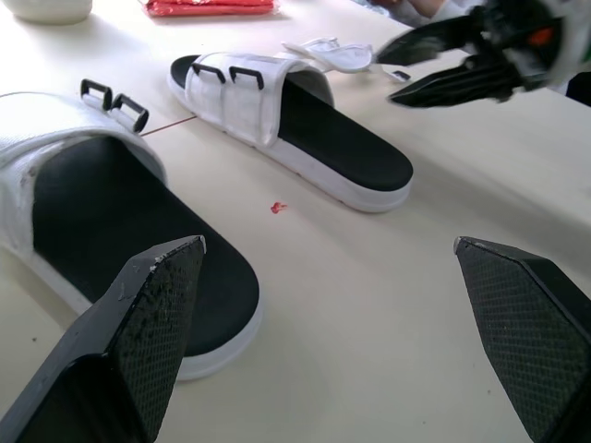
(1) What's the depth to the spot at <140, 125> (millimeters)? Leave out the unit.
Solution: 209
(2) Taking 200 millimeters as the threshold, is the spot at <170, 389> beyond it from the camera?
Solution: no
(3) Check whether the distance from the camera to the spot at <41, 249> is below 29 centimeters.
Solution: yes
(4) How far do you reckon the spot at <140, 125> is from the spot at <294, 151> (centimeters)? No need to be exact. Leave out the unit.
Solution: 13
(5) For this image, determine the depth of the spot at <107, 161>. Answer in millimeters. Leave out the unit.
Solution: 232
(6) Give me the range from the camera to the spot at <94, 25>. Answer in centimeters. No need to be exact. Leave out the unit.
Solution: 42
